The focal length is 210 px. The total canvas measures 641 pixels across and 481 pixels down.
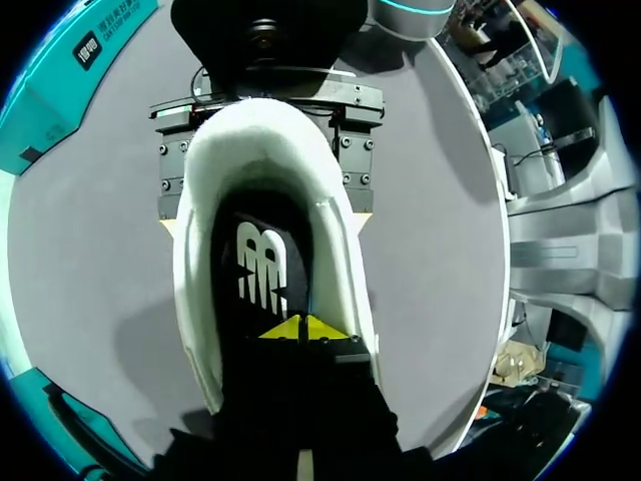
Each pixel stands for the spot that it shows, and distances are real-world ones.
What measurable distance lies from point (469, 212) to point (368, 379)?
246 millimetres

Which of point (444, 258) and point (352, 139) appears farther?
point (444, 258)

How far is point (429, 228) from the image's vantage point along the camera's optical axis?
19.5 cm

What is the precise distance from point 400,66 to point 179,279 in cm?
34.8

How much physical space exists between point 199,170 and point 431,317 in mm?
233

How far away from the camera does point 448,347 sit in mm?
196

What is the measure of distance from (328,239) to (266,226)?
47 mm

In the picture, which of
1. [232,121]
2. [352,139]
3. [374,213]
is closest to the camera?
[232,121]

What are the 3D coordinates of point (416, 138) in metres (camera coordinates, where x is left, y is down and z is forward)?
(-0.116, -0.114, 0.200)

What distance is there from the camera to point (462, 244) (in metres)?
0.206

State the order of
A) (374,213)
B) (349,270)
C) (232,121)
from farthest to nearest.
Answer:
(374,213)
(349,270)
(232,121)

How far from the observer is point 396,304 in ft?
0.594

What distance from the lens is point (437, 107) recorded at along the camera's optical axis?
21.7cm

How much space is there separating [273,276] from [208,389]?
0.071m

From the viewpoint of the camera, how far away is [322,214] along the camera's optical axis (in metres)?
0.078

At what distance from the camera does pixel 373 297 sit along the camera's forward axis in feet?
0.579

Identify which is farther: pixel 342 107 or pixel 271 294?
pixel 271 294

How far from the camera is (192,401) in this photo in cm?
13.4

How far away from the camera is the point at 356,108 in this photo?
0.095m

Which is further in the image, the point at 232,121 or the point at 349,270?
the point at 349,270

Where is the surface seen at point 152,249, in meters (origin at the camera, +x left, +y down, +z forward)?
(0.134, 0.008, 0.139)

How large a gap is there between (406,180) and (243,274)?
17.1 cm

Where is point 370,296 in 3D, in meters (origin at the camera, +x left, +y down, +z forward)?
(-0.049, 0.049, 0.176)
